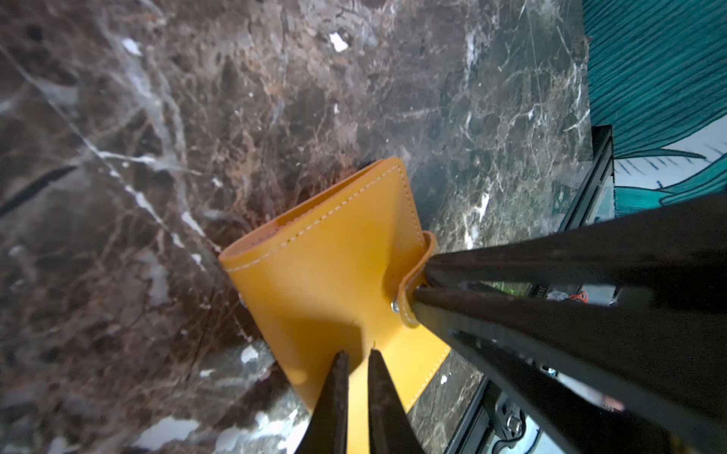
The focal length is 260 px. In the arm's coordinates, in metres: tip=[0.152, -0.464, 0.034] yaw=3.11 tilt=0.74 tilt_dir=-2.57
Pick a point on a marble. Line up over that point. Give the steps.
Marble: pixel (183, 114)
Spot straight below the gripper: (350, 363)
Error right in the picture: about -0.048 m
Error up in the picture: about 0.081 m
Picture right, in the arm's axes = (cos(yaw), sin(yaw)) = (cos(3.11), sin(3.11)) = (-1.000, 0.032)
Picture up, in the arm's axes = (-sin(yaw), cos(yaw)) = (-0.032, -1.000)
Move = error right * picture right + error up * picture up = -0.048 * (-1.000, 0.032) + 0.081 * (-0.032, -1.000) = (0.045, -0.083) m
Goal = tip + move = (0.152, -0.464) + (0.045, -0.083) = (0.197, -0.547) m
Distance to move = sqrt(0.045^2 + (-0.083)^2) = 0.094 m
Lined up already (within 0.02 m)? 0.094 >= 0.02, so no
